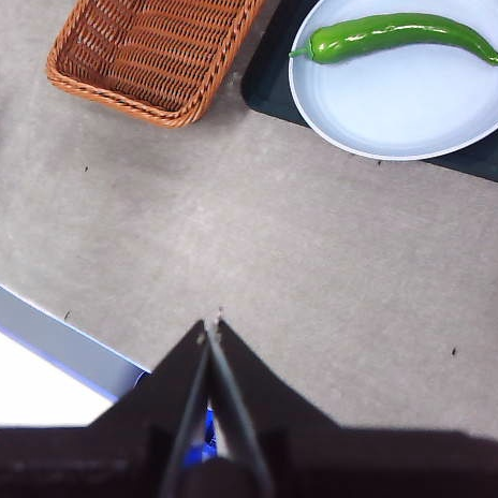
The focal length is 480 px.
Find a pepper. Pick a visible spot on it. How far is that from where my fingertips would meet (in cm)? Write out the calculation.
Where the fingertips would meet: at (214, 355), depth ≈ 12.3 cm
Pepper: at (348, 39), depth ≈ 41.9 cm
Forward = object depth − fingertip depth = 41.9 − 12.3 = 29.6 cm
Right of the fingertips ≈ 11.8 cm
Down from the fingertips ≈ -20.2 cm
Distance = √(forward² + right² + down²) = √(29.6² + 11.8² + (-20.2)²) = 37.7 cm
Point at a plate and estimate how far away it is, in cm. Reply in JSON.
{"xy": [418, 101], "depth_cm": 41.7}
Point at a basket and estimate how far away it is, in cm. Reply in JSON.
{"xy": [148, 49], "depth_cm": 52.1}
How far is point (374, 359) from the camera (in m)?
0.38
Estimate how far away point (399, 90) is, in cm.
42.4
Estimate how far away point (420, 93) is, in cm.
41.8
